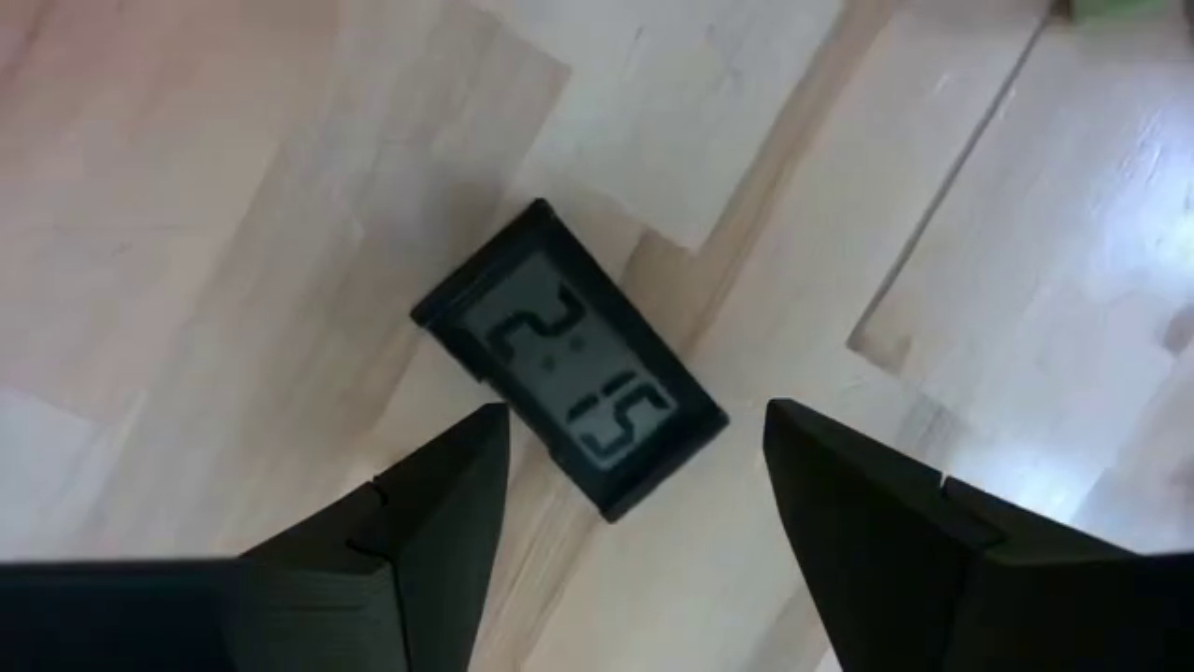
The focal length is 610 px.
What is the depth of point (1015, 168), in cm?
14.5
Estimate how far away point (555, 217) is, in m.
0.12
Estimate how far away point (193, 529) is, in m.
0.13
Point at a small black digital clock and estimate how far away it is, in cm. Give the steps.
Position in the image: (528, 314)
Edges: (474, 254), (666, 475)
Size in the image = sqrt((666 - 474)^2 + (475 - 254)^2) = 293 px
Actual size ≈ 6.1 cm
Depth = focal length * actual size / size in the image = 610 * 6.1 / 293 = 12.7 cm
